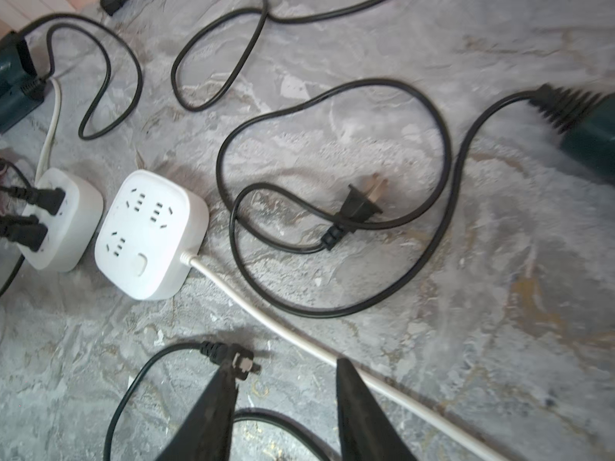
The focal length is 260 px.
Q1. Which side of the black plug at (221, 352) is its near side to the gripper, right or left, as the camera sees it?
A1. right

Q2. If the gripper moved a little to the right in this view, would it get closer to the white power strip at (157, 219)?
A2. no

